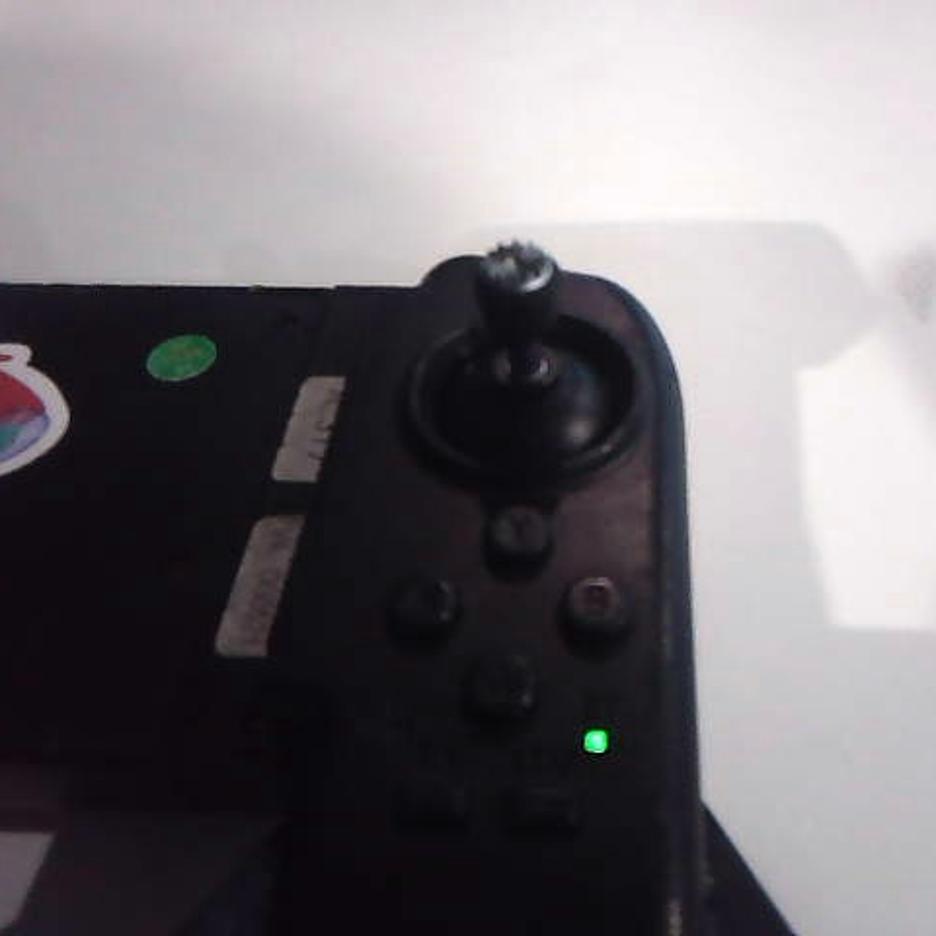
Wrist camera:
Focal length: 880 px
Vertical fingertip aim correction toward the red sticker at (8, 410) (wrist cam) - up
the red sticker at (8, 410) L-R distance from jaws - 7.1 cm left
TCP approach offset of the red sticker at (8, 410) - 4.5 cm
